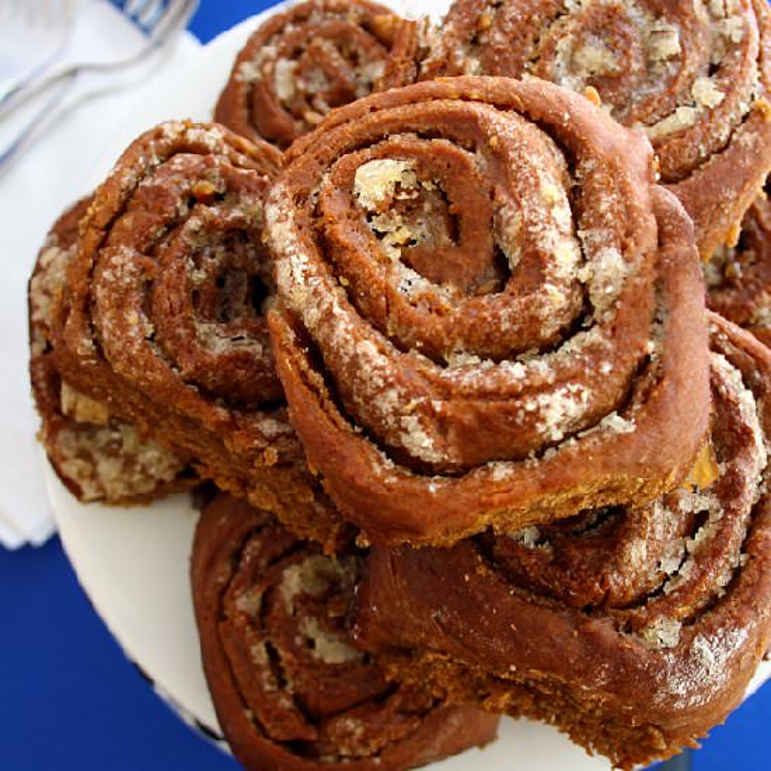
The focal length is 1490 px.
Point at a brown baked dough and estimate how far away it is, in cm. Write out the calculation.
Position in the image: (485, 310)
Endpoints: (384, 96), (578, 508)
Size in pixels = sqrt((578 - 384)^2 + (508 - 96)^2) = 455 px
True size: about 8.5 cm
Distance from the camera = focal length * true size / size in pixels = 1490 * 8.5 / 455 = 27.8 cm
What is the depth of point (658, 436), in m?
0.273
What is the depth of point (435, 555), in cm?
31.4
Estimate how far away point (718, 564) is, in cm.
30.8
